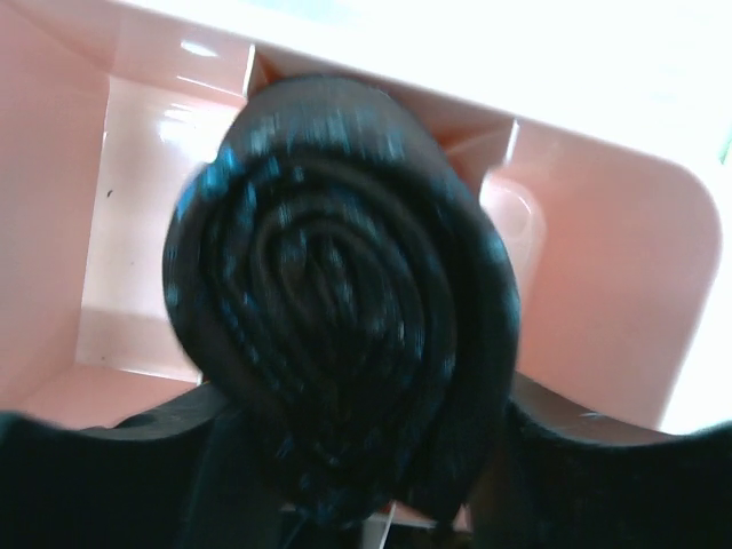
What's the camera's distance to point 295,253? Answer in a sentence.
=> That's 74mm.
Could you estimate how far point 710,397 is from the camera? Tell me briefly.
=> Estimated at 223mm.
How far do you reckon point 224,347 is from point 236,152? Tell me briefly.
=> Around 33mm.
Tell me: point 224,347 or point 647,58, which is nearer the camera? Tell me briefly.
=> point 224,347
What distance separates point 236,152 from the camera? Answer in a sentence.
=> I'd say 69mm.
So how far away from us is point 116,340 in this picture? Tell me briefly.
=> Maybe 174mm.
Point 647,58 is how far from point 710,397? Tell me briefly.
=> Approximately 165mm.
